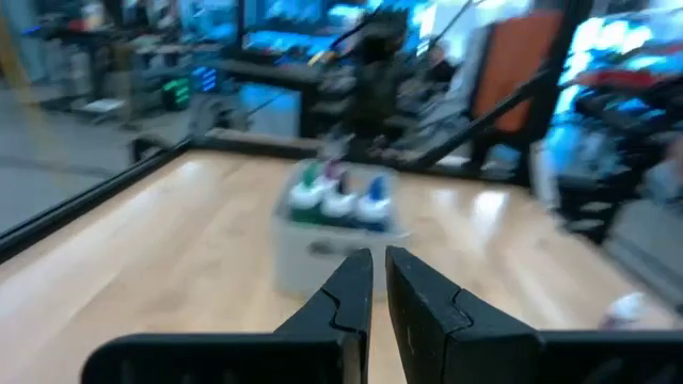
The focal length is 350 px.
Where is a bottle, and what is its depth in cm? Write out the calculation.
Pixel: (374, 209)
Edges: (359, 202), (390, 204)
Size in pixels = √((390 - 359)² + (204 - 202)²) = 31 px
Physical size ≈ 3.1 cm
Depth = focal length × physical size / size in pixels = 350 × 3.1 / 31 = 35.0 cm
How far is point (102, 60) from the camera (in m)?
4.010
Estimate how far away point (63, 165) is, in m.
2.660
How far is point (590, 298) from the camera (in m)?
0.402
